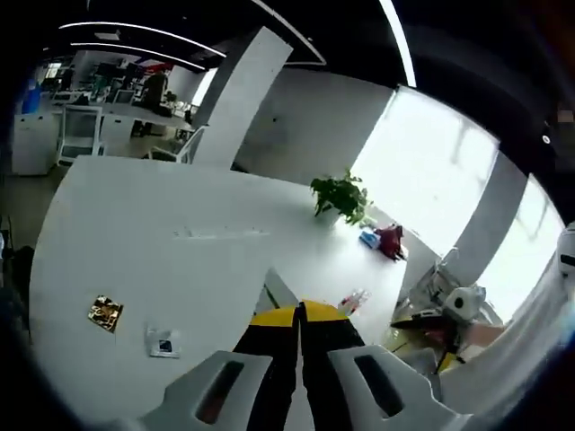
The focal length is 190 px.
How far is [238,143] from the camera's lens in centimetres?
287.0

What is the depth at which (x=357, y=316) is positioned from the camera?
20.37 inches

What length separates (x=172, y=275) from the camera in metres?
0.349

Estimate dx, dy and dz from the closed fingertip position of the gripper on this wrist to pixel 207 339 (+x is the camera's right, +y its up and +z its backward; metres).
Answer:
(-0.151, -0.178, -0.146)

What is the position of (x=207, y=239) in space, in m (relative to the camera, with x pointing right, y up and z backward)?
(-0.246, -0.070, -0.520)

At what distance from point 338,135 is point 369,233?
193.6cm

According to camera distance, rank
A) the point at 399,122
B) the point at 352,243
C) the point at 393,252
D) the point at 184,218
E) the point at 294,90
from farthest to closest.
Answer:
the point at 294,90 → the point at 399,122 → the point at 393,252 → the point at 352,243 → the point at 184,218

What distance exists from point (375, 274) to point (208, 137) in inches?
106.13

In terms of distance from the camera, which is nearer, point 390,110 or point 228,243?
point 228,243

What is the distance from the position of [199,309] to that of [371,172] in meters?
2.642

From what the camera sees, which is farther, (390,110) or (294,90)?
(294,90)

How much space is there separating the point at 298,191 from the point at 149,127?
3608 millimetres

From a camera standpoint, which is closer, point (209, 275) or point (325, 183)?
point (209, 275)

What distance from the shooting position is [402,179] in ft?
7.271

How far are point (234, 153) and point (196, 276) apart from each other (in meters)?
2.906

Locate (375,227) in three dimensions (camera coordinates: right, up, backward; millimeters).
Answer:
(813, -116, -1706)

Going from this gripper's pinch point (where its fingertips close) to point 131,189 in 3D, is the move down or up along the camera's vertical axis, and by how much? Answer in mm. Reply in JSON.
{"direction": "up", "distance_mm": 141}

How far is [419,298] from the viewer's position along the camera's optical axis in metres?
1.764

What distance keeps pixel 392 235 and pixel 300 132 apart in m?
2.418

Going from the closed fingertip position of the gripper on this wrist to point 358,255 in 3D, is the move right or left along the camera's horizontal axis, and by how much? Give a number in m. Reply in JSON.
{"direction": "right", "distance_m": 0.355}

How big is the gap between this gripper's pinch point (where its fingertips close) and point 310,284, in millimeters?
481

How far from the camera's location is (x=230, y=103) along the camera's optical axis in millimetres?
2317

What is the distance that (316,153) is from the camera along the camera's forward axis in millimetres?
2854

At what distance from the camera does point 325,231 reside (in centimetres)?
104.2

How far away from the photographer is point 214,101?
2196mm

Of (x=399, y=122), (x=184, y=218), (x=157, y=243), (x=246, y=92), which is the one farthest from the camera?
(x=246, y=92)

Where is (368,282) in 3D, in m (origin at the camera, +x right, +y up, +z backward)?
(0.339, -0.294, -0.752)
